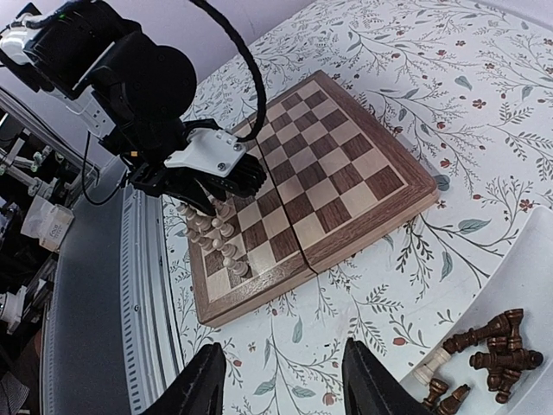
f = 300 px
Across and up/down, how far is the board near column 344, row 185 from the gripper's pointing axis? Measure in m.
right: 0.068 m, then down: 0.020 m

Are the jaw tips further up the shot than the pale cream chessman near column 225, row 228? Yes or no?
no

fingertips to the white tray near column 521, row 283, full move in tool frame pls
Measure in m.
right: 0.200 m, then down: 0.047 m, then forward: 0.072 m

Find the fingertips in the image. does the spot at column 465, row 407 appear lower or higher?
lower

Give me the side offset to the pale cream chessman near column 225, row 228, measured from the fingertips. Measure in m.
left: 0.061 m

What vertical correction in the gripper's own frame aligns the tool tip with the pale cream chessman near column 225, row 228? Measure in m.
down: 0.083 m

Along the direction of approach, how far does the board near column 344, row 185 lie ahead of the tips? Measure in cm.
21.6 cm

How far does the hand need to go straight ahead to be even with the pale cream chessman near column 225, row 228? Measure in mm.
237 mm

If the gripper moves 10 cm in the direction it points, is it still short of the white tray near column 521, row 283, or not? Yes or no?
no

